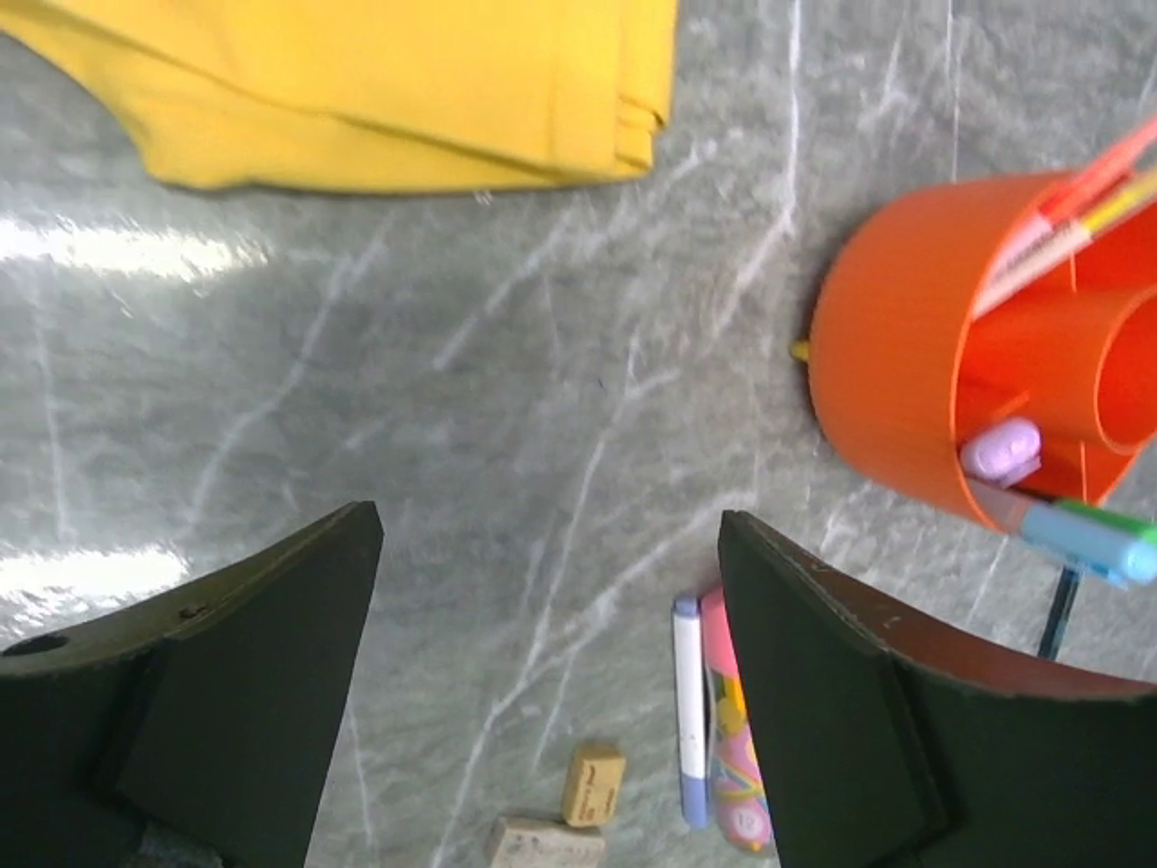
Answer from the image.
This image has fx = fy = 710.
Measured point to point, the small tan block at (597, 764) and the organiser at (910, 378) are 21cm apart.
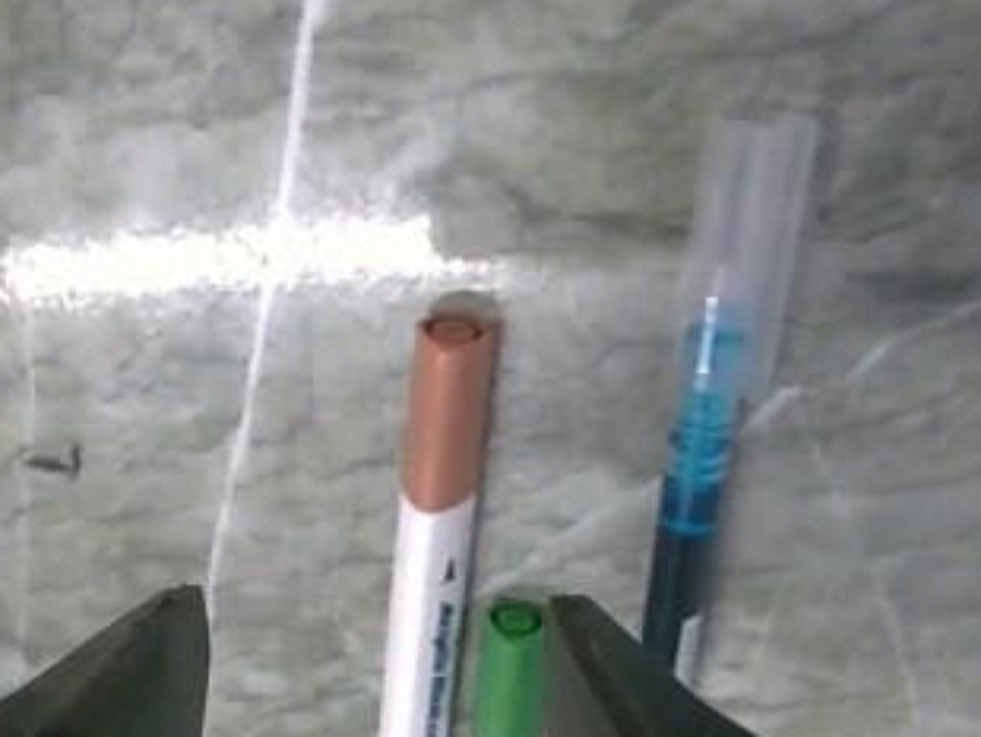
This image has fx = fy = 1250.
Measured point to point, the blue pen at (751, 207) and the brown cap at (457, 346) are 5cm apart.
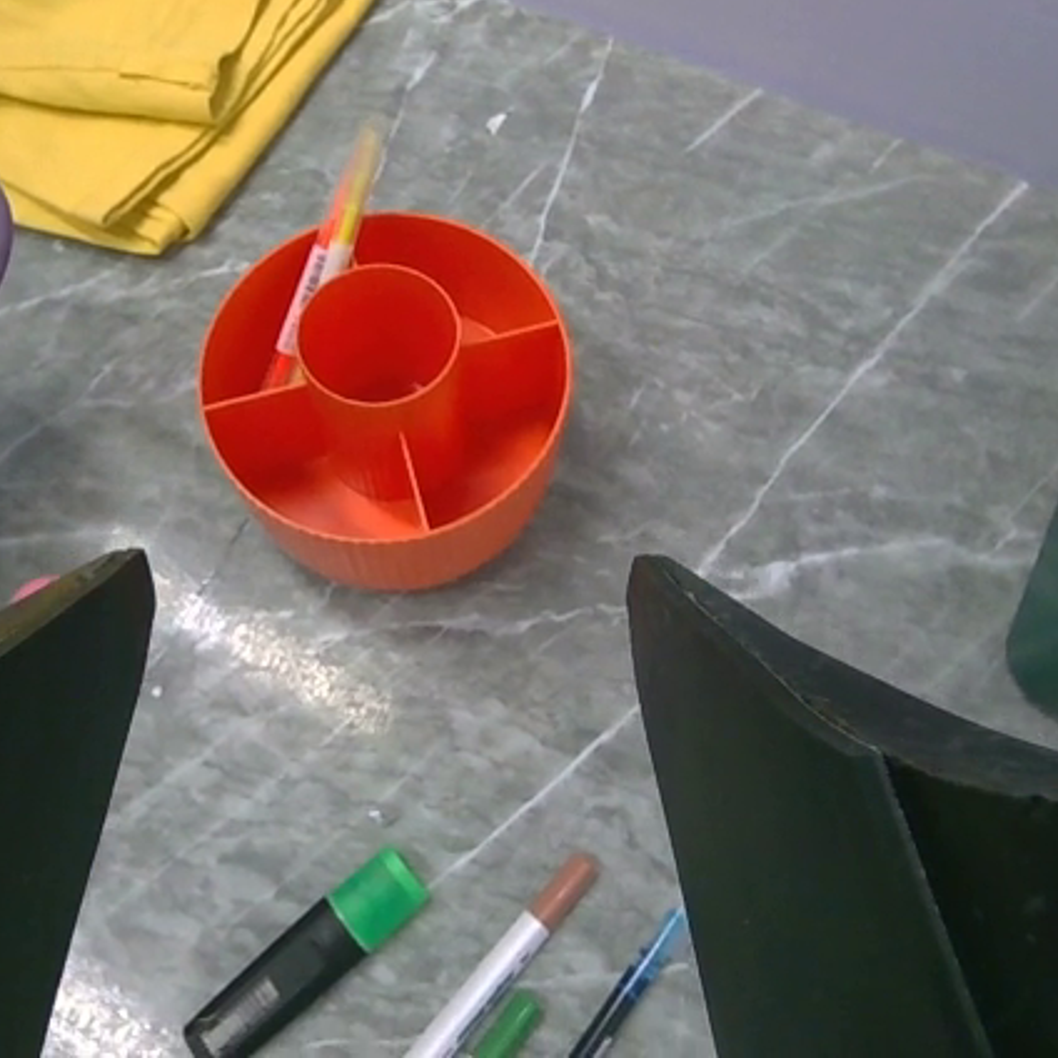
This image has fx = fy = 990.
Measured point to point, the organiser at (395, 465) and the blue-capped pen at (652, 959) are 22cm apart.
